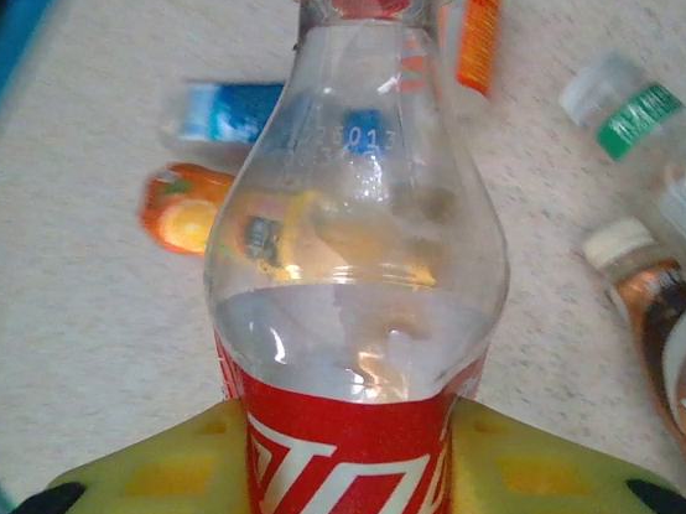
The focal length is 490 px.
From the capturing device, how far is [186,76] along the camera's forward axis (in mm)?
410

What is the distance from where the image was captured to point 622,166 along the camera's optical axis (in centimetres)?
27.8

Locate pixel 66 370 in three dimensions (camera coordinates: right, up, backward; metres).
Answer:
(-0.232, -0.096, -0.406)

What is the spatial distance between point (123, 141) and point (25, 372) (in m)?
0.22

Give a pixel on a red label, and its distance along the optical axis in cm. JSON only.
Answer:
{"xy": [349, 456], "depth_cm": 6.7}

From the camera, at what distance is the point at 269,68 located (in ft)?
1.25

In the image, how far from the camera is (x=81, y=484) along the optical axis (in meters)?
0.06

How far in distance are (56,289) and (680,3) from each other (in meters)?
0.51

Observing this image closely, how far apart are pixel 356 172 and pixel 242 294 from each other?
0.086 ft

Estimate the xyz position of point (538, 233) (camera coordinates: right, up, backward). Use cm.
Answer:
(11.7, 1.4, -29.0)

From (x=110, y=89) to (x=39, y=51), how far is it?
0.401 ft

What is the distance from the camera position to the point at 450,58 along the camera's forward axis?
0.27m

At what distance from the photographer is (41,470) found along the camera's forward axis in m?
0.40

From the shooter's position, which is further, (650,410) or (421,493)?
(650,410)

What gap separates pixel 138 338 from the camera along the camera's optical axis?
0.38m

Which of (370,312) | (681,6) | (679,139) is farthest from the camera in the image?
(681,6)

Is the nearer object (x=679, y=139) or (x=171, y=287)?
(x=679, y=139)

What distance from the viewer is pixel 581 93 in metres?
0.25
